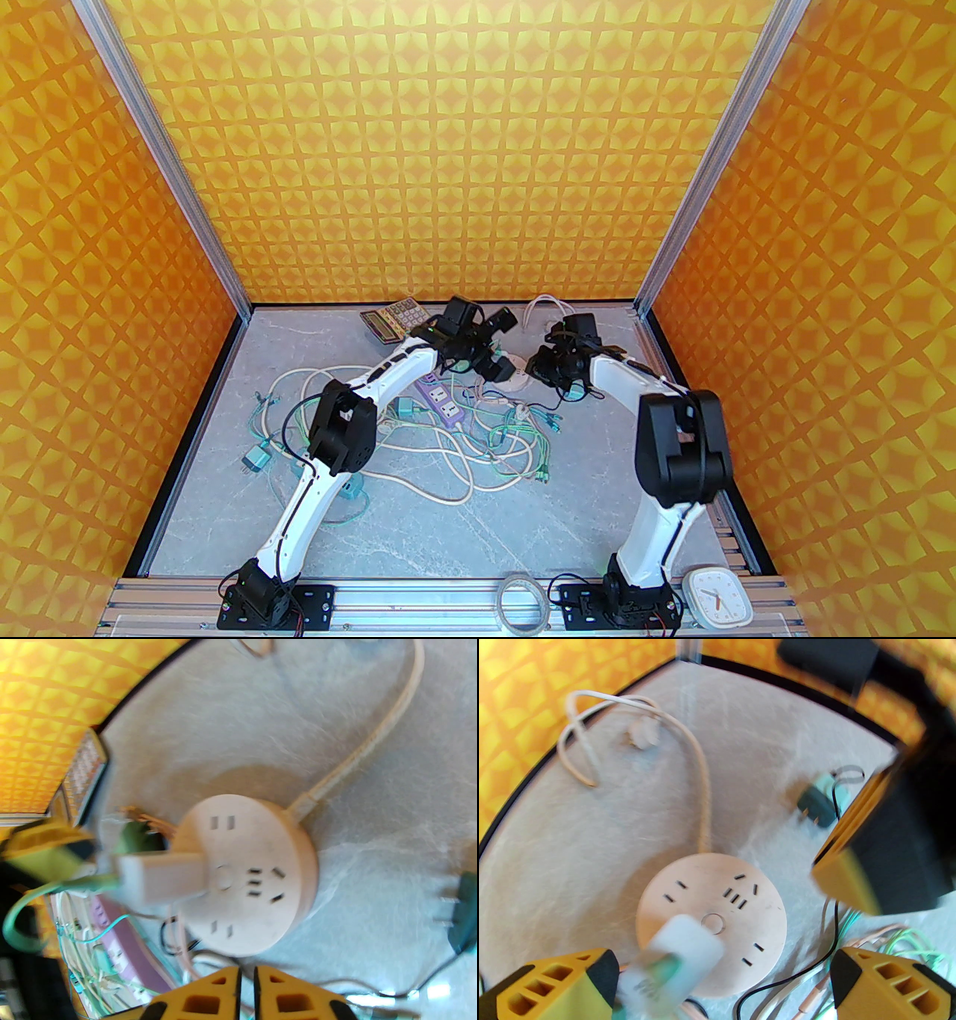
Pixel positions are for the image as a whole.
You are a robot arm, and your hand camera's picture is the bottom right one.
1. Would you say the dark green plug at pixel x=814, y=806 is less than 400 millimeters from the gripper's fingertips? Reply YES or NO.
YES
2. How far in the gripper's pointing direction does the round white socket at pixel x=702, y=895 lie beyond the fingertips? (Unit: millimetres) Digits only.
70
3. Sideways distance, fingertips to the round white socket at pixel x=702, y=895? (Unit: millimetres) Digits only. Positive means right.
-2
